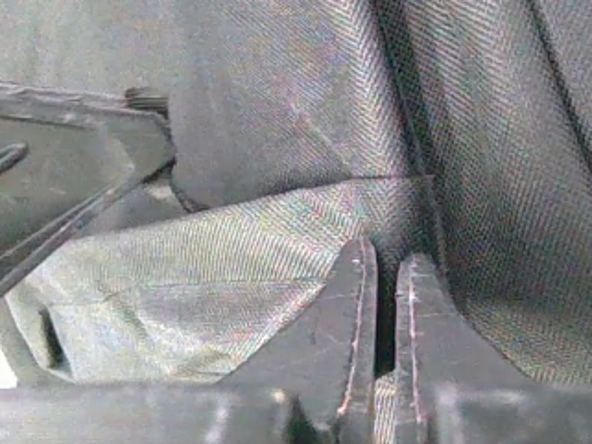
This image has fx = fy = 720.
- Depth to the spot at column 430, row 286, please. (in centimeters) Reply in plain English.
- Relative to the camera, the spot at column 430, row 286 sits at a depth of 11.5 centimeters.
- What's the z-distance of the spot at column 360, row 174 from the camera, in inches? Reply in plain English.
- Along the camera's viewing axis, the spot at column 360, row 174 is 5.8 inches out.
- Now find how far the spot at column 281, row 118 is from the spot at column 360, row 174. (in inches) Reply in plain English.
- The estimated distance from the spot at column 281, row 118 to the spot at column 360, row 174 is 1.1 inches.
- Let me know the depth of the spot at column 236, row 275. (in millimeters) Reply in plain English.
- In this image, the depth of the spot at column 236, row 275 is roughly 178 millimeters.
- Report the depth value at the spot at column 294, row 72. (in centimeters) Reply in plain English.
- The depth of the spot at column 294, row 72 is 15.7 centimeters.
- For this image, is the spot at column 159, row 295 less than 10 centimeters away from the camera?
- no
